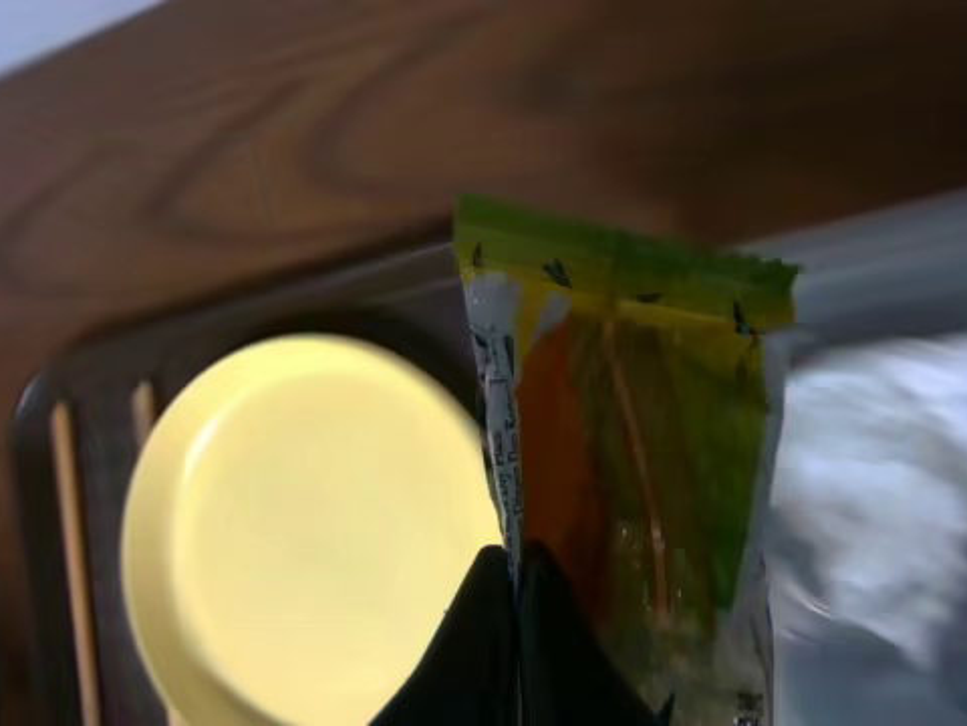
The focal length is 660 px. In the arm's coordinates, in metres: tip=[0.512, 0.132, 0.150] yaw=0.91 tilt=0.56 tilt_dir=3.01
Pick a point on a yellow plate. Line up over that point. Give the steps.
Yellow plate: pixel (313, 521)
Where the gripper would land: (630, 475)
Offset right in the image ≈ -0.134 m
Offset up in the image ≈ -0.025 m
Image right, in the arm's axes = (cos(yaw), sin(yaw)) = (cos(0.91), sin(0.91)) = (0.614, 0.790)
Image up, in the arm's axes = (-sin(yaw), cos(yaw)) = (-0.790, 0.614)
Move = offset right · image right + offset up · image up = -0.134 · (0.614, 0.790) + (-0.025) · (-0.790, 0.614) = (-0.063, -0.121) m
New position = tip + move = (0.512, 0.132) + (-0.063, -0.121) = (0.449, 0.011) m
Length of the move = √((-0.063)² + (-0.121)²) = 0.136 m
Lined up already (within 0.02 m)? 0.136 ≥ 0.02, so no
